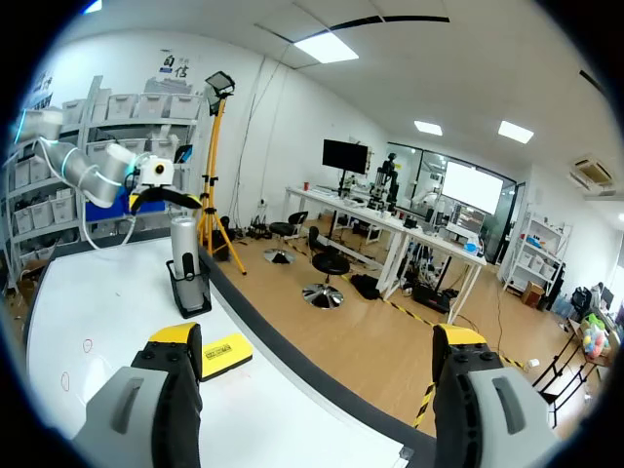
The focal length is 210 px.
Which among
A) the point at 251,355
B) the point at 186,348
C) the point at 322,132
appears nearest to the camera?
the point at 186,348

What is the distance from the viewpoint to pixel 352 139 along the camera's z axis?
13.315ft

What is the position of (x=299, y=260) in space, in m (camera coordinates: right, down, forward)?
(-0.202, 0.257, 2.389)

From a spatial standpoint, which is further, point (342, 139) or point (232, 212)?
point (342, 139)

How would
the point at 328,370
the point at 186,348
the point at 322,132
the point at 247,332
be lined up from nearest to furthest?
1. the point at 186,348
2. the point at 247,332
3. the point at 328,370
4. the point at 322,132

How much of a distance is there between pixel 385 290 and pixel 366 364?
96.0cm

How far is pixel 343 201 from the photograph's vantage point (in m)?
2.160

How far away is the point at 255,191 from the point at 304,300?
1.826m

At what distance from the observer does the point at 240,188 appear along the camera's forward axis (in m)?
2.619

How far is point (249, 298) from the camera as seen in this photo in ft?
5.186

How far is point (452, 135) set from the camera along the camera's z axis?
11.262 ft

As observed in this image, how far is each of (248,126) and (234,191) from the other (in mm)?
913

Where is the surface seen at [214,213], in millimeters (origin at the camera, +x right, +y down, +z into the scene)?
(-916, -231, 1678)

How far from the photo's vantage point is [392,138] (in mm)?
5216

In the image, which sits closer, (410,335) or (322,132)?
(410,335)

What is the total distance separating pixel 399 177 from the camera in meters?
5.376

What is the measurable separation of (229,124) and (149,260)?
2.331 metres

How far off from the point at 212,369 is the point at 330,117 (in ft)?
13.055

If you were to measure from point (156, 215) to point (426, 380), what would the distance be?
2.796 m

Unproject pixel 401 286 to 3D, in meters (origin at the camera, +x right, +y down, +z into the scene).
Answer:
(0.987, 0.556, 2.229)

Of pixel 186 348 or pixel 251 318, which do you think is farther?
pixel 251 318

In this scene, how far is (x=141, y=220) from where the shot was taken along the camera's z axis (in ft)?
5.042

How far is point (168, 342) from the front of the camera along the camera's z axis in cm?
6.0
